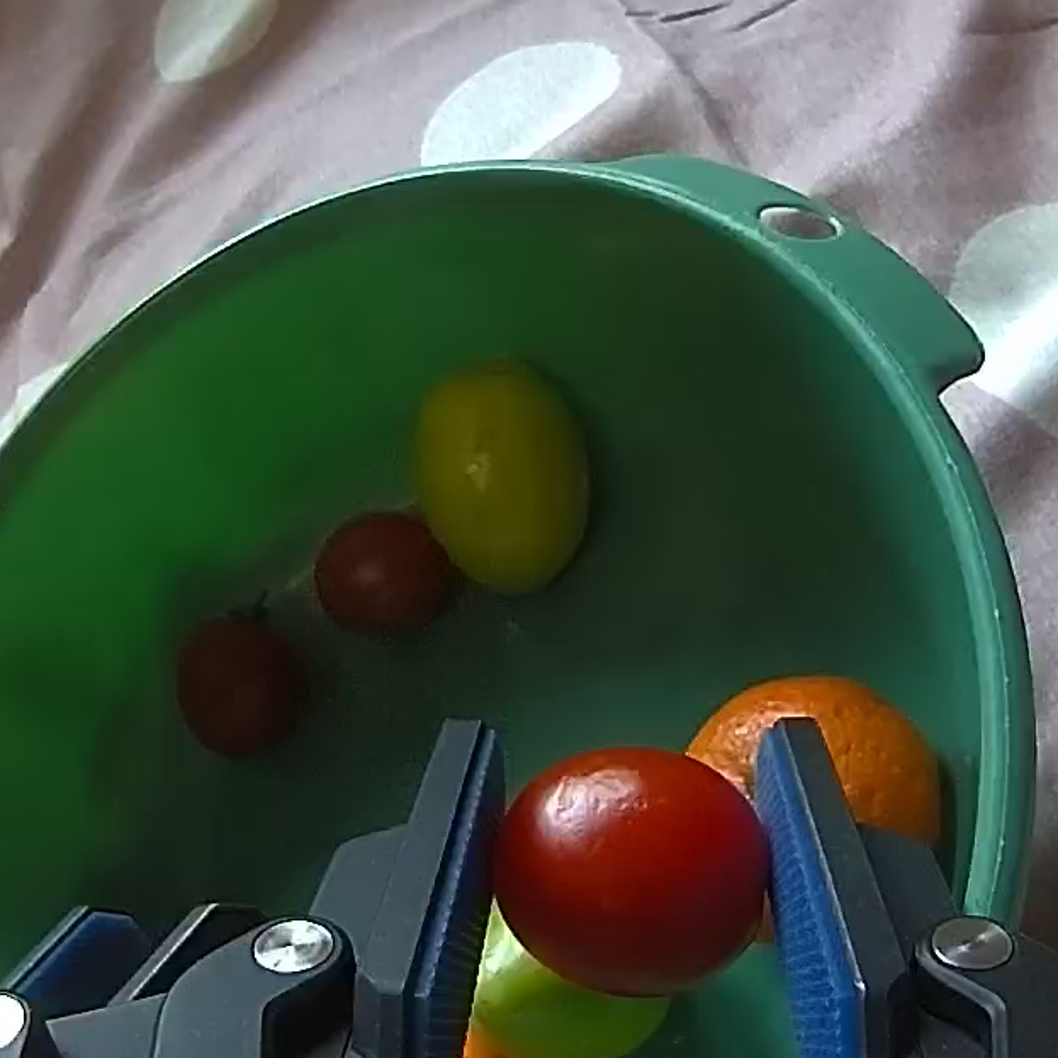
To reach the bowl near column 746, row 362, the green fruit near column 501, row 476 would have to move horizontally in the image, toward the right.
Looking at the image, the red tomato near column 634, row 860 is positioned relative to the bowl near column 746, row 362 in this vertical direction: down.
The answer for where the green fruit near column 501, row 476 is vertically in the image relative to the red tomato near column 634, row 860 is up.
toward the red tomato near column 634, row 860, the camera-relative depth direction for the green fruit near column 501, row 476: closer
